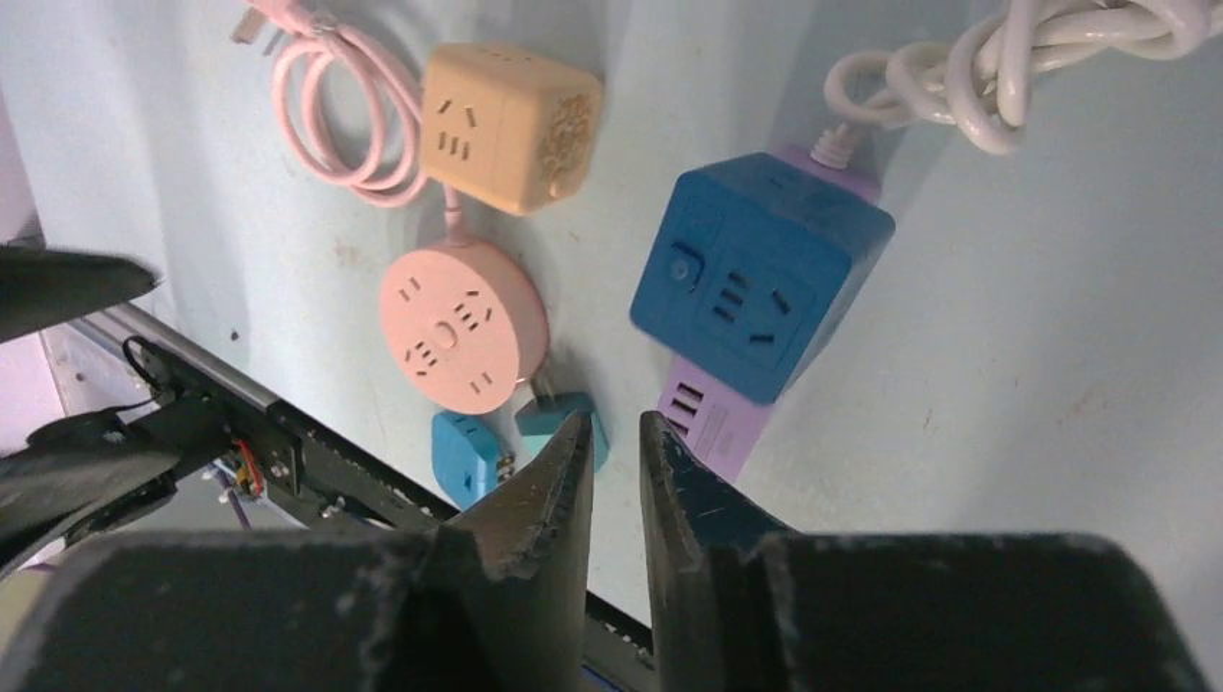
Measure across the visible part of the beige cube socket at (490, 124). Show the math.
Actual size ~ 7.4 cm
Edges: (424, 110), (592, 147)
Size in the image = sqrt((592 - 424)**2 + (147 - 110)**2) = 172 px
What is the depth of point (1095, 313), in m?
0.23
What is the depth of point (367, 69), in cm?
31.6
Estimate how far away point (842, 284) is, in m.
0.18
